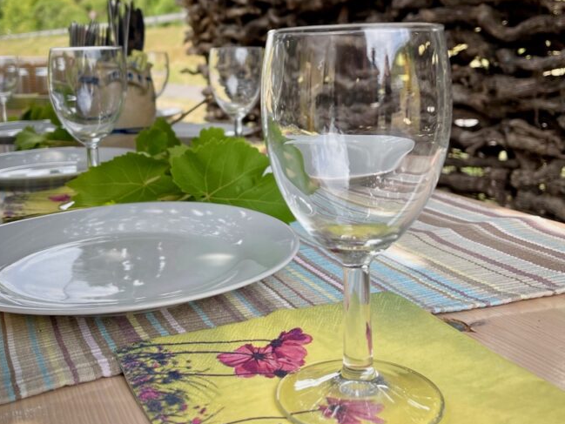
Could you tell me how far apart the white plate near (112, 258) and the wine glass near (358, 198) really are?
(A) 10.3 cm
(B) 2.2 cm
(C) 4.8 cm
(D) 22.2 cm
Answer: D
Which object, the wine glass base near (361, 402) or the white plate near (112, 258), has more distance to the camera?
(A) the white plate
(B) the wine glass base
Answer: A
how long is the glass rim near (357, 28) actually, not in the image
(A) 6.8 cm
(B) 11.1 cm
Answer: A
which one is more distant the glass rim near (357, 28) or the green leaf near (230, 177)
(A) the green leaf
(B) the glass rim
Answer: A
